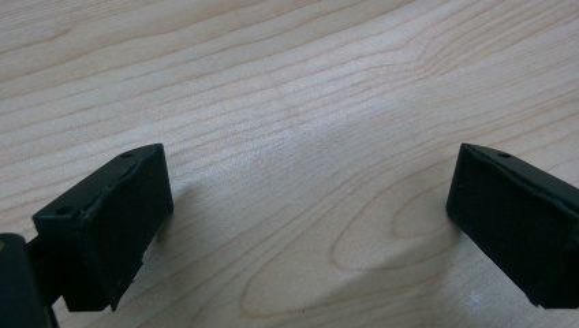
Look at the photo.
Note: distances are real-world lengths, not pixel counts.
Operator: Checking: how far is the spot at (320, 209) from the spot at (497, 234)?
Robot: 4.8 cm
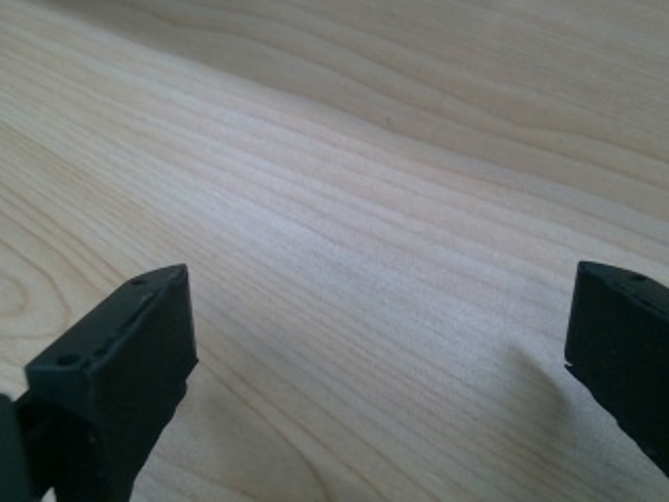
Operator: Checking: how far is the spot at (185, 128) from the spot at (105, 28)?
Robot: 6.7 cm
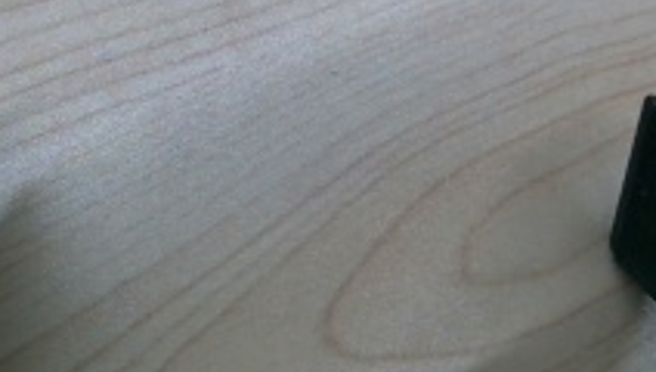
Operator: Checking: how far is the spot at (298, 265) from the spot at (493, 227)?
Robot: 2.9 cm
